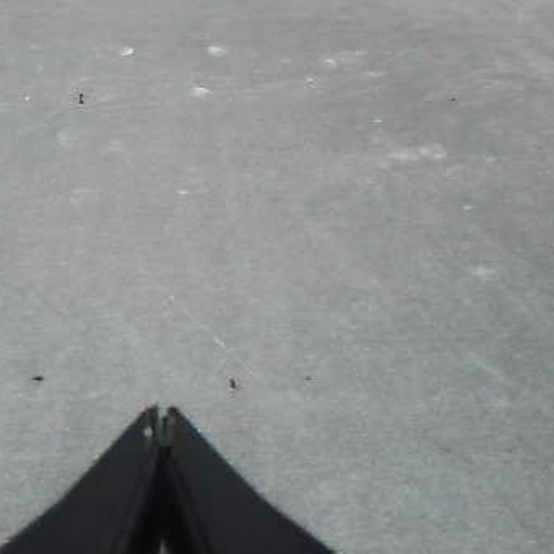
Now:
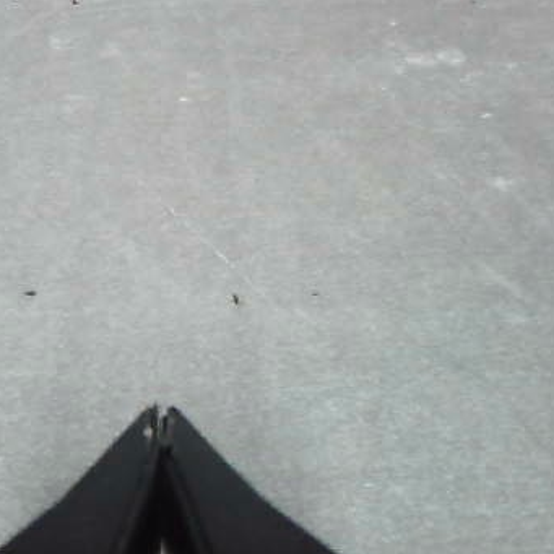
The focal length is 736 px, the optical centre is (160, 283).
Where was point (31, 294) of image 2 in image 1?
[39, 380]
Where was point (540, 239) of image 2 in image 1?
[520, 326]
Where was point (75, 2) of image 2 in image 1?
[82, 101]
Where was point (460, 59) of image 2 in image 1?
[442, 154]
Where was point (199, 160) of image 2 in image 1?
[197, 249]
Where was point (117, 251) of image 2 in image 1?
[121, 337]
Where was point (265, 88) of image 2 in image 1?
[259, 182]
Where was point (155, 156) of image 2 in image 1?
[156, 246]
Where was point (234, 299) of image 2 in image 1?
[232, 384]
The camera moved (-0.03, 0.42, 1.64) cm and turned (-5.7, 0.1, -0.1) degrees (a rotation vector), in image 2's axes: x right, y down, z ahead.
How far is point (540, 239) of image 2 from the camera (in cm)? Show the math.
Same point in image 1: (520, 326)
Lens distortion: small
Without the rotation = (520, 326) rotated by (5.7, -0.1, 0.1) degrees = (518, 253)
Shift in x = 518 - 540 = -22 px
Pixels from centre = 518 - 160 = 358 px
Depth = (focal length · move right - pixels from centre · move ahead) / shift = (736 · (-0.03) - 358 · 1.64) / (-22) = (-22.08 - 587.12) / (-22) = -609.2 / (-22) = 27.7 cm
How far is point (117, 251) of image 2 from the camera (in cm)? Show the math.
Same point in image 1: (121, 337)
Lens distortion: small
Without the rotation = (121, 337) rotated by (5.7, -0.1, 0.1) degrees = (120, 264)
Shift in y = 264 - 251 = 13 px
Pixels from centre = 264 - 283 = -19 px
Depth = (focal length · move down - pixels from centre · move ahead) / shift = (736 · 0.42 - (-19) · 1.64) / 13 = (309.12 - (-31.16)) / 13 = 340.28 / 13 = 26.2 cm
